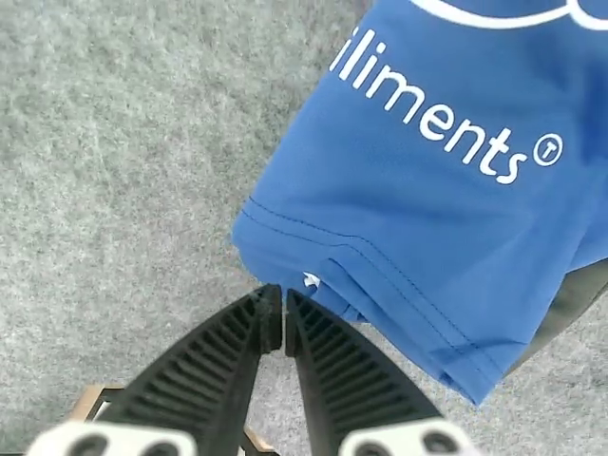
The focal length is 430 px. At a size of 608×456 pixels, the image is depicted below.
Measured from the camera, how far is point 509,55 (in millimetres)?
152

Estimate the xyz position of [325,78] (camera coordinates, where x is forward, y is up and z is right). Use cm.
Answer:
(16.2, 5.7, 0.5)

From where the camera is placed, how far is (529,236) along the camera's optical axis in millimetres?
177

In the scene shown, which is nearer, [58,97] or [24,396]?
[58,97]

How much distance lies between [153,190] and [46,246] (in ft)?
0.226

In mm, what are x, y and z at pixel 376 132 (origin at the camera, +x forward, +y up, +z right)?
(165, 37, 24)

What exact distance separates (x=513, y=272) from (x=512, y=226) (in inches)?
0.77

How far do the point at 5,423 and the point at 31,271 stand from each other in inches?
4.38

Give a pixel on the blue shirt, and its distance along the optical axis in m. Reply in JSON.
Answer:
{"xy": [456, 191], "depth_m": 0.172}

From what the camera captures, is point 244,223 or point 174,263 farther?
point 174,263

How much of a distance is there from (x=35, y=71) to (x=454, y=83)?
19.8 cm

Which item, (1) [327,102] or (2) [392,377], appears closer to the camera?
(2) [392,377]

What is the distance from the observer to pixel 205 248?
24.4cm

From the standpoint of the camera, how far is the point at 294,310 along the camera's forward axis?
12.3 cm

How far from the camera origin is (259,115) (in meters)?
0.224

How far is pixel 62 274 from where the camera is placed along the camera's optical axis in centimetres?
24.3

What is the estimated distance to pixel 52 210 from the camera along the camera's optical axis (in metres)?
0.232

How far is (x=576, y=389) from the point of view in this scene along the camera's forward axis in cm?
28.9
